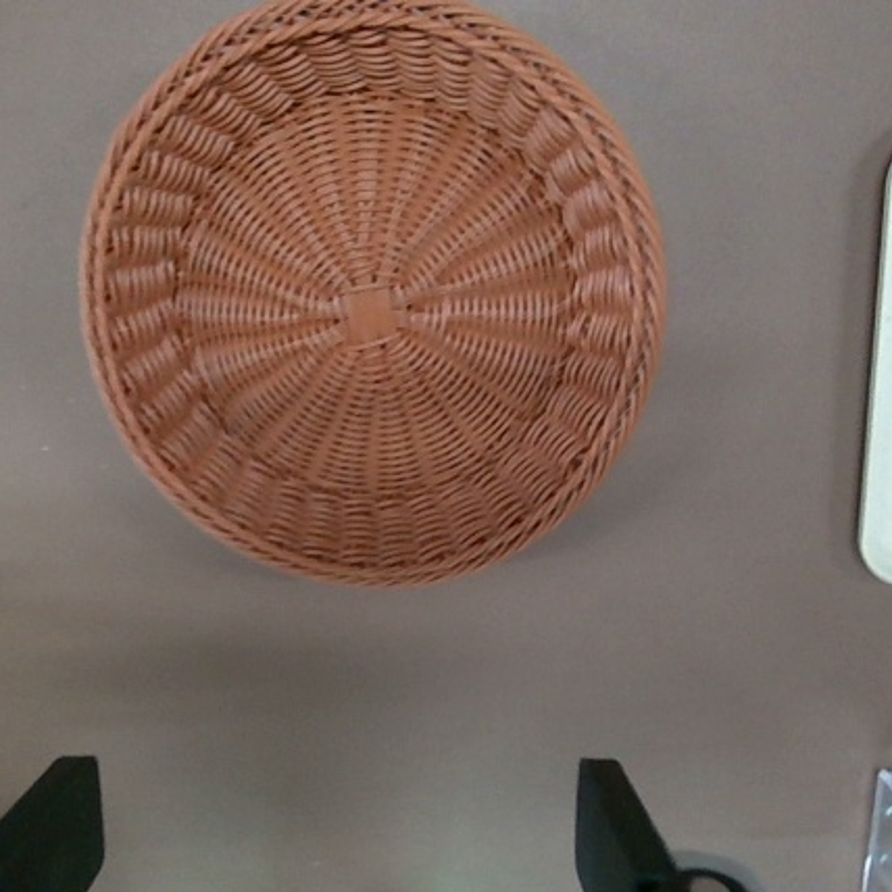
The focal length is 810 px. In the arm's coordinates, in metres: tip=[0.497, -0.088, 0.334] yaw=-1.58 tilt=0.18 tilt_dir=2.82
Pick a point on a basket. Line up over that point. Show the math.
Basket: at (374, 259)
Going straight down, the gripper lands at: (411, 419)
Gap right in the image: about -0.020 m
Gap up in the image: about 0.088 m
Image right, in the arm's axes = (cos(yaw), sin(yaw)) = (cos(-1.58), sin(-1.58)) = (-0.009, -1.000)
Image up, in the arm's axes = (-sin(yaw), cos(yaw)) = (1.000, -0.009)
Move = gap right * image right + gap up * image up = -0.020 * (-0.009, -1.000) + 0.088 * (1.000, -0.009) = (0.088, 0.019) m
New position = tip + move = (0.497, -0.088) + (0.088, 0.019) = (0.585, -0.069) m
Distance to move = sqrt(0.088^2 + 0.019^2) = 0.090 m
Already lined up (within 0.02 m)? 0.090 >= 0.02, so no
